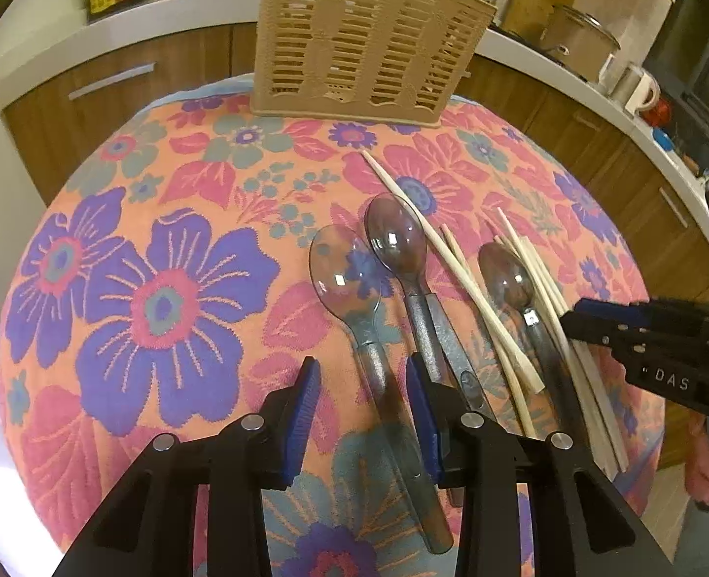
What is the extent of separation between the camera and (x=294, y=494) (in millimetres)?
101

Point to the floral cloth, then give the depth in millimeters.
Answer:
(168, 258), 139 millimeters

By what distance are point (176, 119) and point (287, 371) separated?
0.23 metres

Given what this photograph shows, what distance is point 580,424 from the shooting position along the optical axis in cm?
13.4

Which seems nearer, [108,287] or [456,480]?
[456,480]

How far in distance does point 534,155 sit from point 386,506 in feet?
1.26

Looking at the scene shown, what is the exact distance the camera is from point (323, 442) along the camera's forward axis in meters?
0.11

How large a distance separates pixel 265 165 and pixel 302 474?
0.600ft

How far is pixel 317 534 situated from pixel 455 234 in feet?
0.61

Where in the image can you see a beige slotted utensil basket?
(366, 42)

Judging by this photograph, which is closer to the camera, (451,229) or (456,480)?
(456,480)

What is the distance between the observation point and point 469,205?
0.688ft

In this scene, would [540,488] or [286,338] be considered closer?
[540,488]

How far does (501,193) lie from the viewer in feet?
0.76

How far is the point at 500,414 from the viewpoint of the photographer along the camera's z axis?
13.4 cm

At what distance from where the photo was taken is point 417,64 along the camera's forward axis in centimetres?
19.8

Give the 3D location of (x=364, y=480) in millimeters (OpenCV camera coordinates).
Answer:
(4, 81, 109)

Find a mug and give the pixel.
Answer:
[642, 91]

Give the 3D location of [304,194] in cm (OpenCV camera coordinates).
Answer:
(-3.1, -5.8, 18.0)

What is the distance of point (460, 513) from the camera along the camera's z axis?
0.345ft
